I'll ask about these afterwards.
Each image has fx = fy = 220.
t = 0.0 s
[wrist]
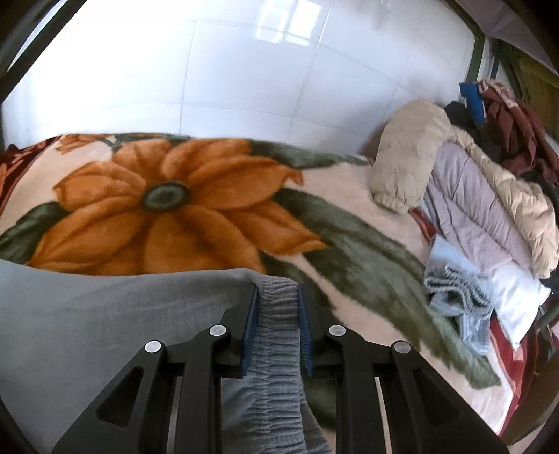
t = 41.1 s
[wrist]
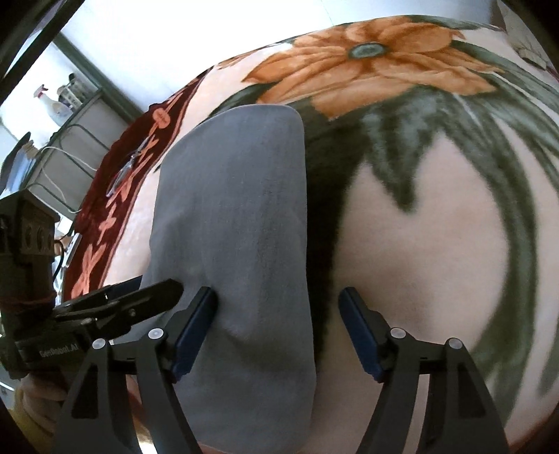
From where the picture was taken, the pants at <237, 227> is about 11.4 cm away.
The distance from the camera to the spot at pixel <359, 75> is 22.7 cm.
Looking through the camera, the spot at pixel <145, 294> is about 11.0 cm away.
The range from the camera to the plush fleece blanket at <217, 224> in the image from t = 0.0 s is 28.8 cm.
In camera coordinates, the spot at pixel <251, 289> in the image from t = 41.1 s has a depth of 10.0 cm.
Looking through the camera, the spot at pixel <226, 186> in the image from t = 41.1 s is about 12.5 cm away.
